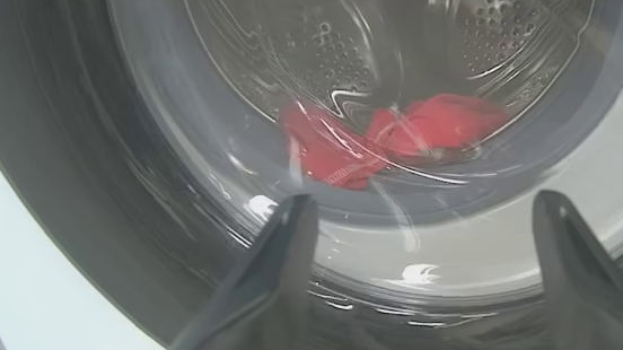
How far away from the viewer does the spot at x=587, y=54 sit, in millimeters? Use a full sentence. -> In camera coordinates, the spot at x=587, y=54 has a depth of 317mm.
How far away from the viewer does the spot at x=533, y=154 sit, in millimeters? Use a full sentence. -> In camera coordinates, the spot at x=533, y=154 has a depth of 346mm.
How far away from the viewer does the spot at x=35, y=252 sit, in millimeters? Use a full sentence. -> In camera coordinates, the spot at x=35, y=252 has a depth of 422mm.
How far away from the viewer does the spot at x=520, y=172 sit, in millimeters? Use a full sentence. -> In camera coordinates, the spot at x=520, y=172 has a depth of 344mm.
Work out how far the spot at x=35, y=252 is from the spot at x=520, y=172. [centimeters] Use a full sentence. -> The vector from the spot at x=35, y=252 to the spot at x=520, y=172 has a length of 34cm.
